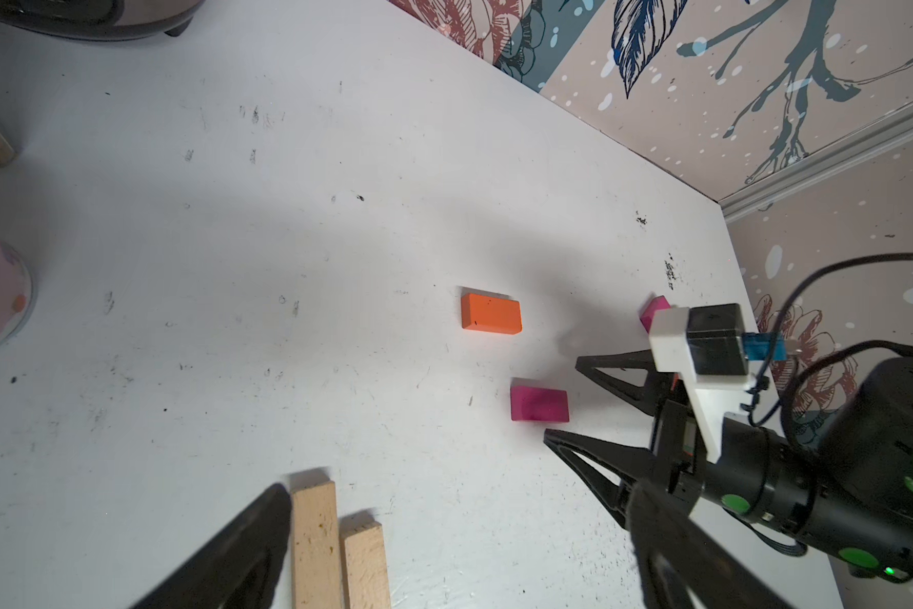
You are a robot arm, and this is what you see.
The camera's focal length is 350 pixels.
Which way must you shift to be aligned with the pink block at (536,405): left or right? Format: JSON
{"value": "right"}
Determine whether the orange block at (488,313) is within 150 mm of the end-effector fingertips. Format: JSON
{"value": false}
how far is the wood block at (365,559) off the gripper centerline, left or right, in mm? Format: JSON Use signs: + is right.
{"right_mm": -57}
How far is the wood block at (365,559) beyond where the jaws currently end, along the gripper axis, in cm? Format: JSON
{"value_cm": 6.2}
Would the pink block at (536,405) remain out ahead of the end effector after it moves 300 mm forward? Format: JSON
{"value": false}
